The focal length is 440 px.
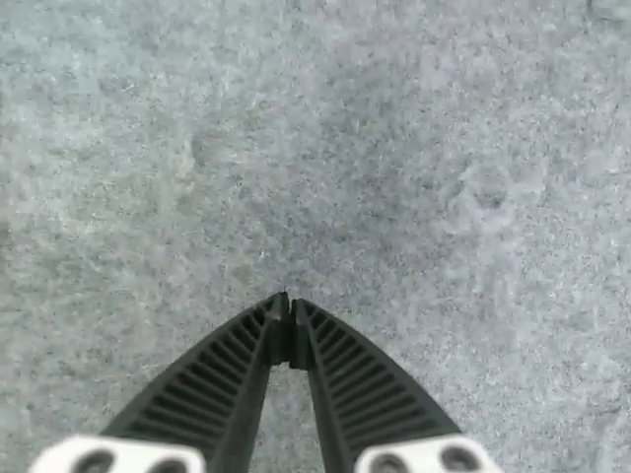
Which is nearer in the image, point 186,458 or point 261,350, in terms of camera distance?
point 186,458

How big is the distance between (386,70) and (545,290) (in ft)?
0.450

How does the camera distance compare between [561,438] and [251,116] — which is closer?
[251,116]

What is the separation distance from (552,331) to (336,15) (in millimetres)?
191

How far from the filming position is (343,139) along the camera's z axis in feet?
0.686

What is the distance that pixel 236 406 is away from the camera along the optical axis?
0.086 metres

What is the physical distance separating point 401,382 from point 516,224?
0.163 meters

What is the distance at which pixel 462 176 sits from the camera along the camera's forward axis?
0.735ft

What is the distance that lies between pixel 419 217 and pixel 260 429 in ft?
0.392

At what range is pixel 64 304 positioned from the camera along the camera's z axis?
17.4 centimetres

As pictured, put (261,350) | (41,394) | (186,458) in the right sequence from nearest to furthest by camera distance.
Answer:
(186,458) → (261,350) → (41,394)

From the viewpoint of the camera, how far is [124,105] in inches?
7.38

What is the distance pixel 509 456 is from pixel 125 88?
0.795ft

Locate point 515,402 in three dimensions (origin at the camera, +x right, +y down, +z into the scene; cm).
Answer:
(9.3, 8.1, 21.8)

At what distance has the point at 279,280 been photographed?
195 millimetres

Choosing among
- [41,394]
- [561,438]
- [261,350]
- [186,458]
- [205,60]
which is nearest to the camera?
[186,458]

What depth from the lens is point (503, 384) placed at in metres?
0.217

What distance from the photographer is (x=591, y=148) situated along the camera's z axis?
0.803 feet

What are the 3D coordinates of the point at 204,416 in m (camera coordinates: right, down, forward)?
(-0.023, 0.034, 0.083)

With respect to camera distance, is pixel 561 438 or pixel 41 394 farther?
pixel 561 438

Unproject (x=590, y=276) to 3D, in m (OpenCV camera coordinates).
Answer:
(0.140, 0.021, 0.236)

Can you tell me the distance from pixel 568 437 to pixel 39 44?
0.301 m

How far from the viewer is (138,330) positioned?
17.9cm
